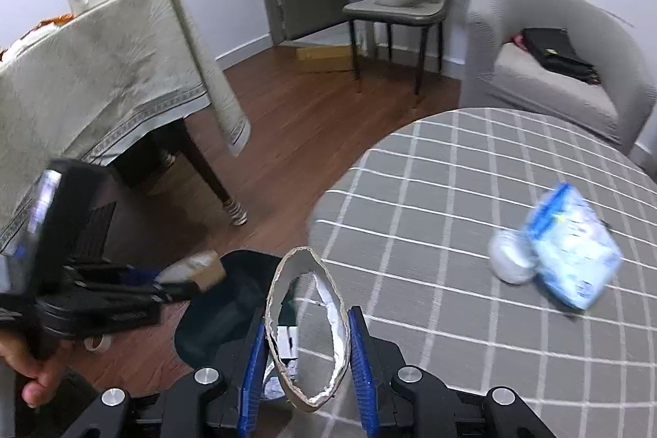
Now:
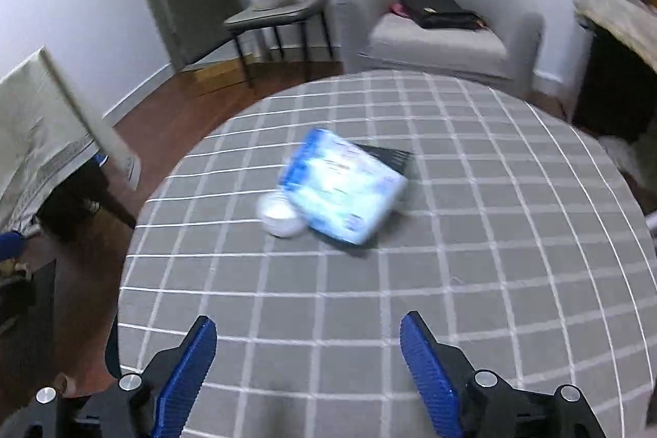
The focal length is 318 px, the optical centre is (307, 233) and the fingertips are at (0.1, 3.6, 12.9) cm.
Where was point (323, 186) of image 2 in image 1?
[561, 243]
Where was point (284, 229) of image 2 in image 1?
[515, 276]
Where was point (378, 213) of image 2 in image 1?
[602, 284]
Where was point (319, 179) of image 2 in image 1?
[559, 235]
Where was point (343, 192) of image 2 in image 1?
[577, 255]
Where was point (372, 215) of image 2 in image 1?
[598, 284]
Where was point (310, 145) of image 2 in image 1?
[559, 199]
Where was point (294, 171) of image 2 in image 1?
[540, 220]
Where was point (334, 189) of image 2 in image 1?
[570, 250]
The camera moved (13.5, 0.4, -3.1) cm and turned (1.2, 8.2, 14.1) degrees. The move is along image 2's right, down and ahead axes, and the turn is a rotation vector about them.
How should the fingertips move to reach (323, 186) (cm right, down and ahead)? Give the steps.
Match in image 1: (561, 243)
Lens distortion: too large to triangulate
Depth by eye ≈ 21.7 cm
Right of the camera = (x − centre x) × depth / focal length = (323 − 307) × 21.7 / 318 = 1.1 cm
Down from the camera = (y − centre y) × depth / focal length = (186 − 233) × 21.7 / 318 = -3.2 cm
Offset = (right, down, depth) − fingertips = (1.1, -3.2, 21.7) − (0.1, 3.6, 12.9) = (1.0, -6.8, 8.8) cm
Would the fingertips close on that exact spot? no
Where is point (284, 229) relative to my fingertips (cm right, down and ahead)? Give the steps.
Match in image 1: (515, 276)
Lens distortion: too large to triangulate
Depth by eye ≈ 22.9 cm
Right of the camera = (x − centre x) × depth / focal length = (284 − 307) × 22.9 / 318 = -1.7 cm
Down from the camera = (y − centre y) × depth / focal length = (229 − 233) × 22.9 / 318 = -0.3 cm
Offset = (right, down, depth) − fingertips = (-1.7, -0.3, 22.9) − (0.1, 3.6, 12.9) = (-1.8, -3.9, 10.0) cm
Would the fingertips close on that exact spot? no
